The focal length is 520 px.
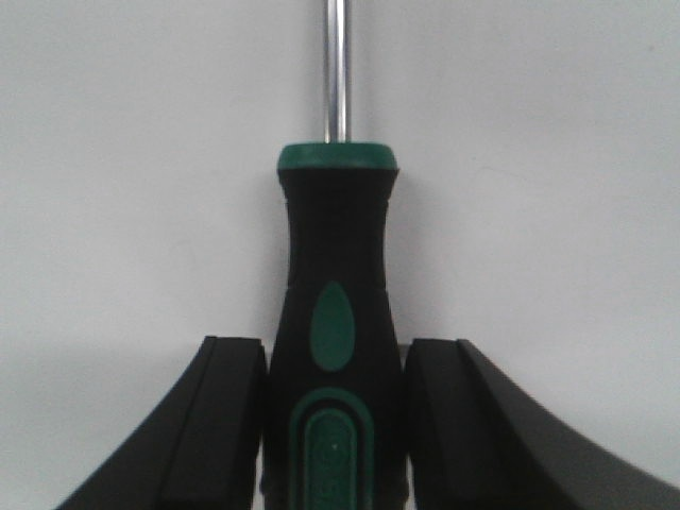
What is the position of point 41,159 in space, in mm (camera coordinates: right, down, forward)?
(-72, -19, 129)

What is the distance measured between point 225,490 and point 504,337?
0.082m

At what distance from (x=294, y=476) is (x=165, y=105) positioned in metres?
0.088

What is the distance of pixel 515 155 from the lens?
0.125 metres

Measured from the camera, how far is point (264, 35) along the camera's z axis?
4.92 inches

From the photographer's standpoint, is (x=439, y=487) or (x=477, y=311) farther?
(x=477, y=311)

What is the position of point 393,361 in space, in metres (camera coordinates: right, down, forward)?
(0.010, 0.024, 0.101)

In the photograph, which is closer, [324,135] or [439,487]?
[439,487]

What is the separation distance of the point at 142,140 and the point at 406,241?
0.068m

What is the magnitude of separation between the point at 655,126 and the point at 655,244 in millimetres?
28

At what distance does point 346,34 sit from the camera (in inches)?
4.88

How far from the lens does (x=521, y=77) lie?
0.124 metres

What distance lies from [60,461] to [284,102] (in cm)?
10.5

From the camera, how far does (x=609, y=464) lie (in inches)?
2.62

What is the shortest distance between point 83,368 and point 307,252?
69mm

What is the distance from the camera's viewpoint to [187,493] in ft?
0.215

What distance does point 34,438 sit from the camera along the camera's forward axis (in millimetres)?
131

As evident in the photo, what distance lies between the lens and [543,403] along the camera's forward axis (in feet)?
0.418

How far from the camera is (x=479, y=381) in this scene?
9.0cm

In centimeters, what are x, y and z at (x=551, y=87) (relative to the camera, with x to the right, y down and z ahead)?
(5.0, -3.5, 12.4)
